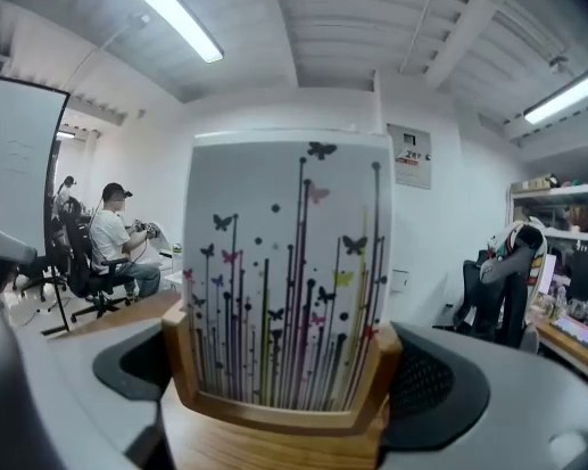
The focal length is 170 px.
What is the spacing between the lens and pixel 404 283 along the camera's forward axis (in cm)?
154.3

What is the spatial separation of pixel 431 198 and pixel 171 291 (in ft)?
7.18

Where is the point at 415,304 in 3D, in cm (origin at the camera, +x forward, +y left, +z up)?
(154.5, -128.2, -70.3)

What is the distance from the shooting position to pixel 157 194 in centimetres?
208.7

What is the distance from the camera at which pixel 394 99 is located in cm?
144.5

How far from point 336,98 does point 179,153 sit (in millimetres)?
2175

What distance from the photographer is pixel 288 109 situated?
1.78 metres

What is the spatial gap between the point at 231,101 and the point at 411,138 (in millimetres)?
2168

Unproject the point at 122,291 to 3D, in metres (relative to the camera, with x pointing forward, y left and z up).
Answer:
(1.439, 2.072, -0.685)

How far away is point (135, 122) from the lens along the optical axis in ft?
6.92

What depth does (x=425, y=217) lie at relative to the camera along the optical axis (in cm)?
149.1

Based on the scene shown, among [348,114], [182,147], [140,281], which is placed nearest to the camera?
[140,281]

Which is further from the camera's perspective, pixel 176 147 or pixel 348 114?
pixel 176 147

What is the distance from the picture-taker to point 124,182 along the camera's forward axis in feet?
7.17

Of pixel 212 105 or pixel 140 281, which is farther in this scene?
pixel 212 105

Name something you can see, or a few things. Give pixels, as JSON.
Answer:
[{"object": "white card", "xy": [286, 262]}, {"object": "card stand", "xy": [265, 414]}]

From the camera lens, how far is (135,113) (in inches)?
82.76

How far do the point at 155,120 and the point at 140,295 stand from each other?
2.77 meters
